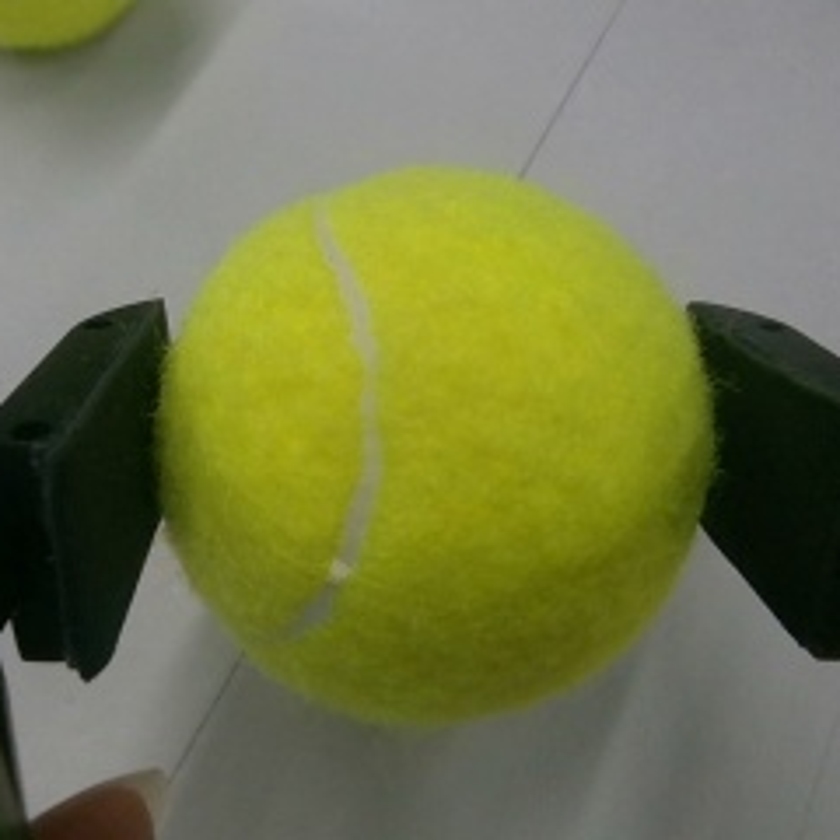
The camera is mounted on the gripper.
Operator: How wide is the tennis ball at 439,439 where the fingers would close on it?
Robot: about 67 millimetres
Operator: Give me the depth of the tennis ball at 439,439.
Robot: about 77 millimetres
